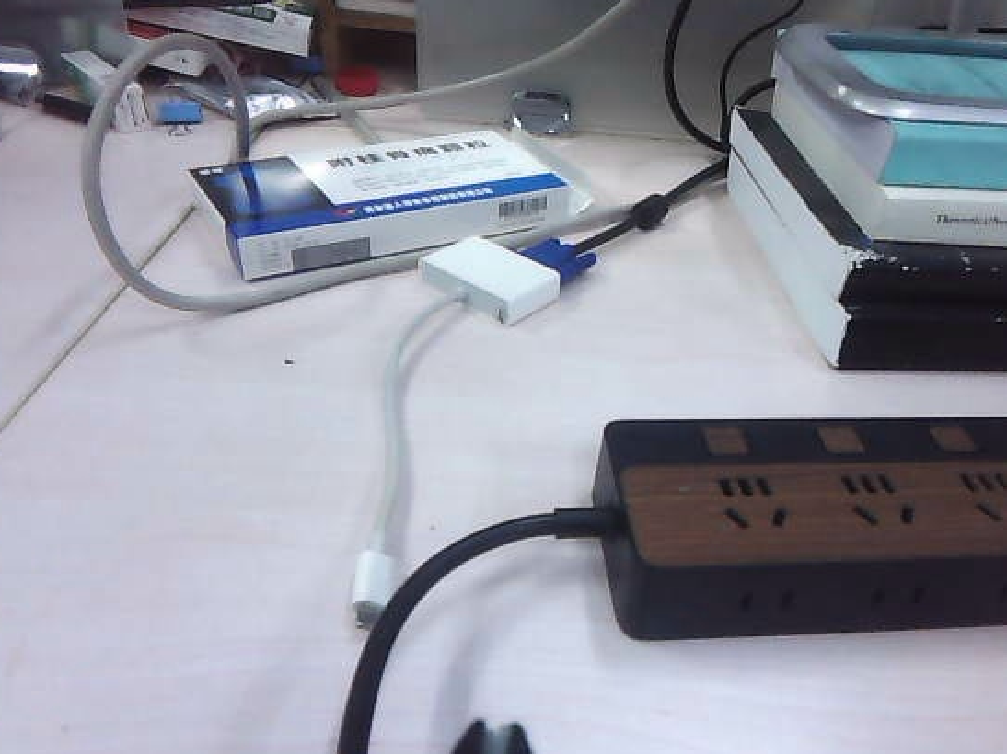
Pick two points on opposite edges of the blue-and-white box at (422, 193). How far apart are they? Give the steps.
Physical size ≈ 18.9 cm
Edges: (222, 224), (555, 173)
Apparent size = √((555 - 222)² + (224 - 173)²) = 337 px
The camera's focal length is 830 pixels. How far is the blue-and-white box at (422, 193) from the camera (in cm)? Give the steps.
Depth = focal length · physical size / apparent size = 830 · 18.9 / 337 = 46.5 cm
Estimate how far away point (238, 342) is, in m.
0.372
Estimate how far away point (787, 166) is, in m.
0.462
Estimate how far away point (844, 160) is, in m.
0.422
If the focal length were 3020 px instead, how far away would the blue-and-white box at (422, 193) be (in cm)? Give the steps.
Depth = focal length · physical size / apparent size = 3020 · 18.9 / 337 = 169.4 cm
